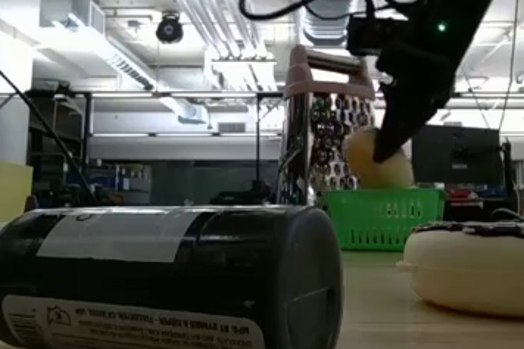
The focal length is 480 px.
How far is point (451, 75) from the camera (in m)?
0.370
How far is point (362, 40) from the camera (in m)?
0.451
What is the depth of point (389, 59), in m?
0.377
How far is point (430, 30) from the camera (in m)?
0.432
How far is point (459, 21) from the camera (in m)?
0.427
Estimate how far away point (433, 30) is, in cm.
43.1
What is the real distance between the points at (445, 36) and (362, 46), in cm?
7.5
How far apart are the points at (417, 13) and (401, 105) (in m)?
0.084
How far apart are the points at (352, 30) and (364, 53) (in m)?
0.057
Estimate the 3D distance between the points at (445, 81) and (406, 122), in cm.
8.7
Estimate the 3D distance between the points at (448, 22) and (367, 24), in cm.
7.2
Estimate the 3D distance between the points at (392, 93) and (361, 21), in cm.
7.1
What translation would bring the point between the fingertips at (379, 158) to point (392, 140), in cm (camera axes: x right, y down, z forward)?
1.1, -1.7, -1.5
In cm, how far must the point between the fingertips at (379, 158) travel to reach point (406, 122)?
4.7
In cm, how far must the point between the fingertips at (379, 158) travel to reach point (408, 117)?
5.1
